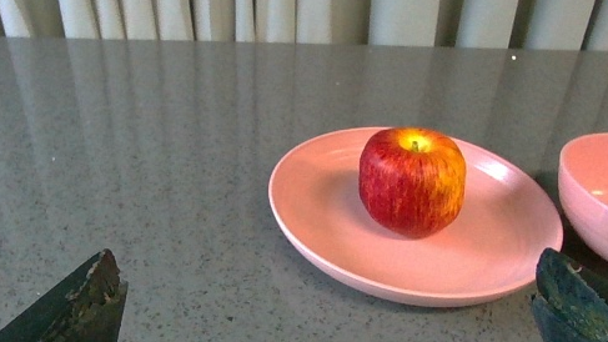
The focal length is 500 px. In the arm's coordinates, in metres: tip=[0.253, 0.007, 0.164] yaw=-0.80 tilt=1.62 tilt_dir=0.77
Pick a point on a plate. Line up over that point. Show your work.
Plate: pixel (325, 221)
Spot straight below the gripper: below the image
Offset right in the image ≈ 0.033 m
Offset up in the image ≈ 0.208 m
Image right, in the arm's axes = (cos(yaw), sin(yaw)) = (cos(-0.80), sin(-0.80)) = (0.697, -0.717)
Image up, in the arm's axes = (-sin(yaw), cos(yaw)) = (0.717, 0.697)
Move = offset right × image right + offset up × image up = 0.033 × (0.697, -0.717) + 0.208 × (0.717, 0.697) = (0.172, 0.121) m
Target = tip + move = (0.253, 0.007) + (0.172, 0.121) = (0.425, 0.128) m
Distance to move = √(0.172² + 0.121²) = 0.210 m
Lined up before the move (within 0.02 m)? 0.210 ≥ 0.02, so no
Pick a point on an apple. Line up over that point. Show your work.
Apple: pixel (412, 180)
Spot straight below the gripper: below the image
Offset right in the image ≈ 0.080 m
Offset up in the image ≈ 0.182 m
Image right, in the arm's axes = (cos(yaw), sin(yaw)) = (cos(-0.80), sin(-0.80)) = (0.697, -0.717)
Image up, in the arm's axes = (-sin(yaw), cos(yaw)) = (0.717, 0.697)
Move = offset right × image right + offset up × image up = 0.080 × (0.697, -0.717) + 0.182 × (0.717, 0.697) = (0.186, 0.069) m
Target = tip + move = (0.253, 0.007) + (0.186, 0.069) = (0.439, 0.076) m
Distance to move = √(0.186² + 0.069²) = 0.198 m
Lined up before the move (within 0.02 m)? 0.198 ≥ 0.02, so no
